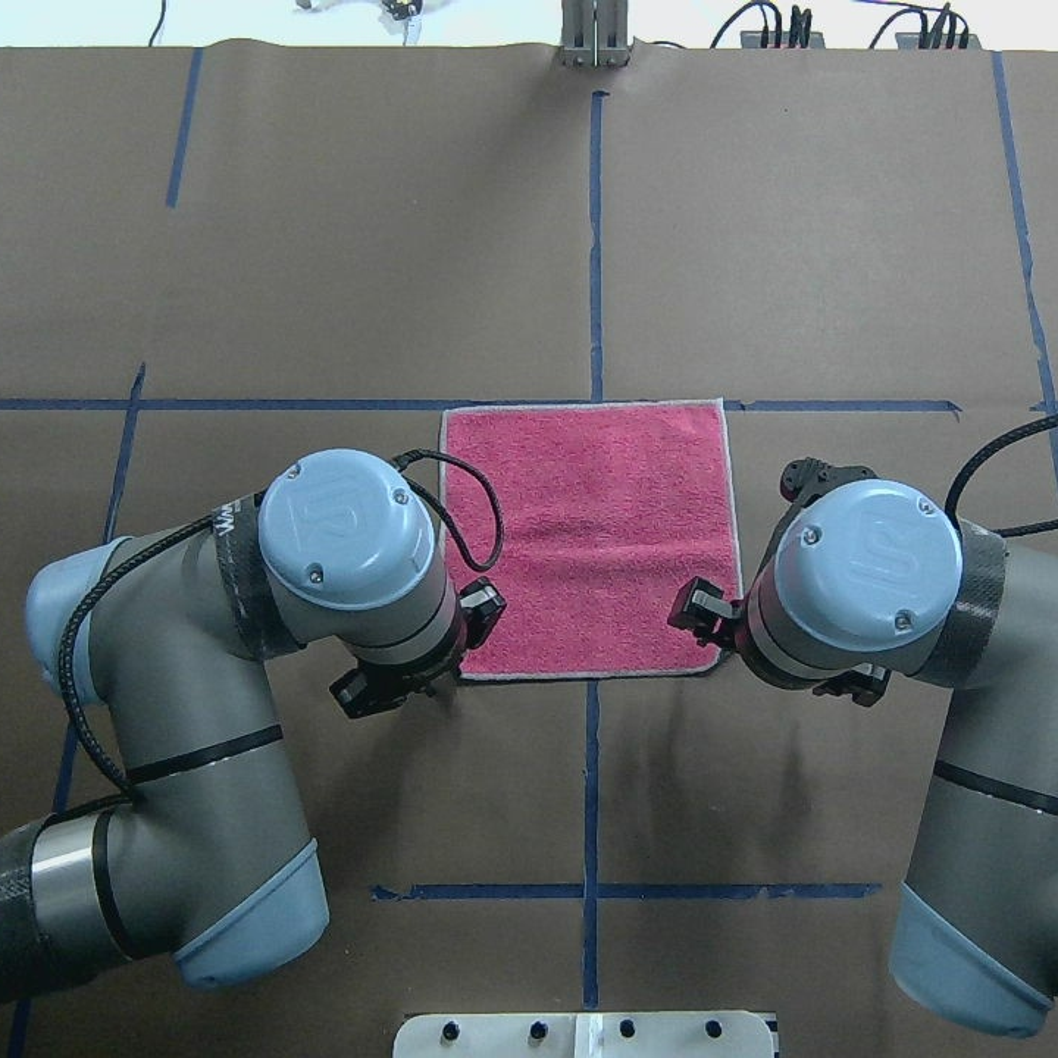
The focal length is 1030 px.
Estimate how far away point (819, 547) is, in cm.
45.7
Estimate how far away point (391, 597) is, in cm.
51.2
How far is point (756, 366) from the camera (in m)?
0.910
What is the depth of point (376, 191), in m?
0.979
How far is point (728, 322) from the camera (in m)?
0.929
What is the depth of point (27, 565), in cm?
83.9
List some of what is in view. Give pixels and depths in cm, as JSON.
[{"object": "aluminium frame post", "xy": [592, 33], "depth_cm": 98.9}]
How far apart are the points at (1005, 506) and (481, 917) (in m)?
0.535
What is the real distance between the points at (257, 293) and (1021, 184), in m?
0.725
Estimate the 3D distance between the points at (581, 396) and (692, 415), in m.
0.099
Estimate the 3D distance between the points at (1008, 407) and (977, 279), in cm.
13.1
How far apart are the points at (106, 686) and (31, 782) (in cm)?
36.6
